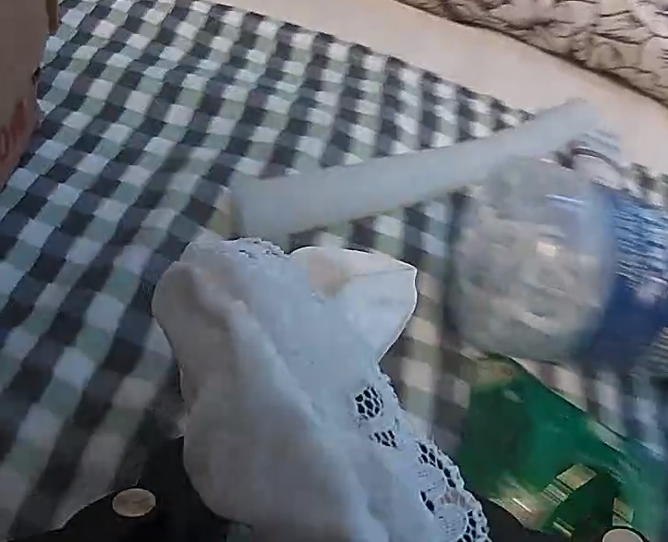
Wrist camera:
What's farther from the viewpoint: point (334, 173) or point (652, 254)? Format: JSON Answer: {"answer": "point (334, 173)"}
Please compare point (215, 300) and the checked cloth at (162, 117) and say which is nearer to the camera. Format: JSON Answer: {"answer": "point (215, 300)"}
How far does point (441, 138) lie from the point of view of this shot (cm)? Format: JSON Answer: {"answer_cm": 24.6}
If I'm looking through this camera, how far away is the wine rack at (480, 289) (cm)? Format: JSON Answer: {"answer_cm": null}
